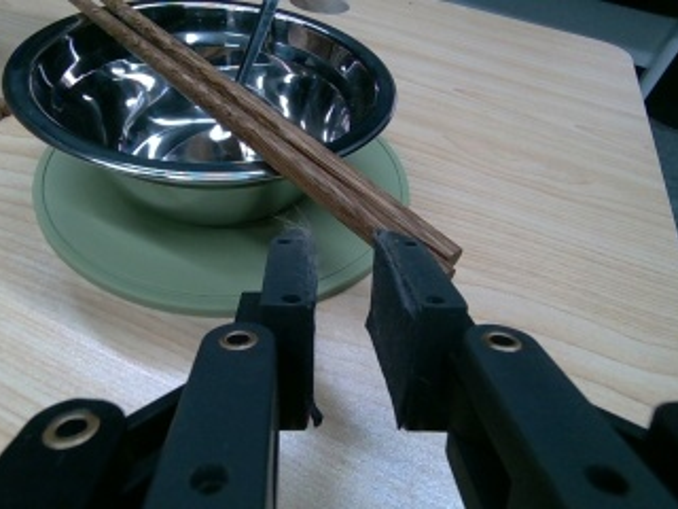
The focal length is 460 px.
The depth of the green round mat at 119,255 is 0.160 m.
Checking the spot at 126,376 against the spot at 643,168, the one with less depth is the spot at 126,376.
The scene depth at the spot at 526,30 is 0.405 m.
The green round mat at 119,255 and the spot at 232,319 are 0.048 m apart.
Ranking the spot at 195,30 and the spot at 60,293 by depth, the farther comes out as the spot at 195,30.
The Euclidean distance from the spot at 643,168 to the spot at 526,30 measures 0.197 m.
From where the picture was taken, the spot at 232,319 is about 0.155 m away.
